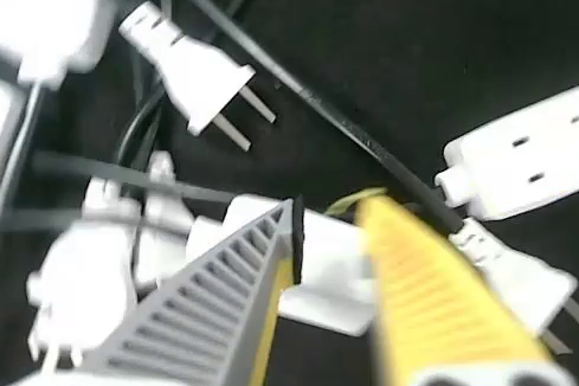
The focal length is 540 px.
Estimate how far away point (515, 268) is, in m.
0.162
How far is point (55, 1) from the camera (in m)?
0.161
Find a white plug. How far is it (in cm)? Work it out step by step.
Pixel: (539, 154)
Edge pixels: (507, 116), (544, 203)
Size in the image = sqrt((544 - 507)^2 + (203 - 116)^2) = 95 px
Real size ≈ 2.8 cm
Depth = focal length * real size / size in the image = 540 * 2.8 / 95 = 15.9 cm
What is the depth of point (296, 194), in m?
0.175
